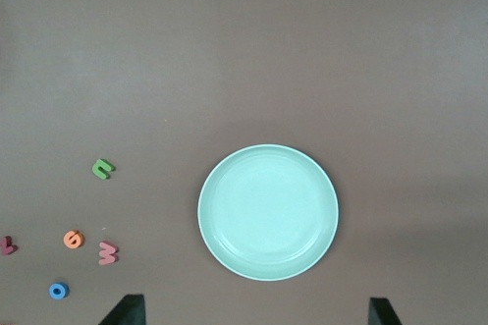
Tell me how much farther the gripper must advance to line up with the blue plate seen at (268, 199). 391 mm.
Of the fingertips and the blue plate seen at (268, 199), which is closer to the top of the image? The blue plate seen at (268, 199).
